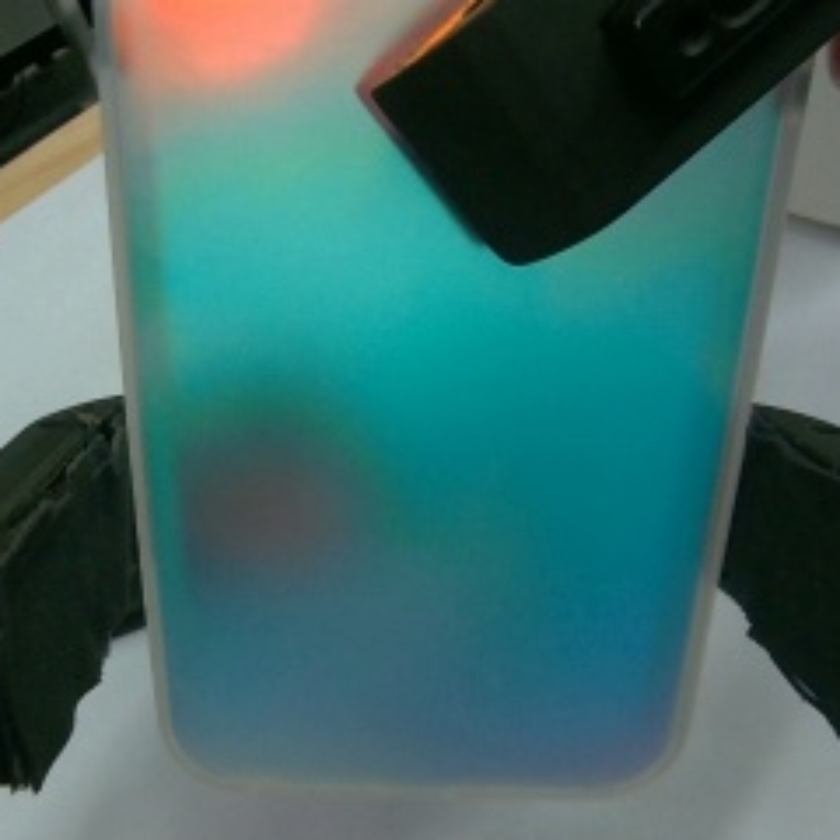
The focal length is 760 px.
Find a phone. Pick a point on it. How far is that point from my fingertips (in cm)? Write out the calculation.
Where the fingertips would meet: at (421, 471), depth ≈ 11.4 cm
Phone: at (435, 421), depth ≈ 7.9 cm
Forward = object depth − fingertip depth = 7.9 − 11.4 = -3.5 cm
Right of the fingertips ≈ -0.1 cm
Down from the fingertips ≈ -0.7 cm
Distance = √(forward² + right² + down²) = √((-3.5)² + (-0.1)² + (-0.7)²) = 3.6 cm
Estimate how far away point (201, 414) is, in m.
0.08
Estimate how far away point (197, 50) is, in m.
0.07
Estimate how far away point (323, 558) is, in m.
0.08
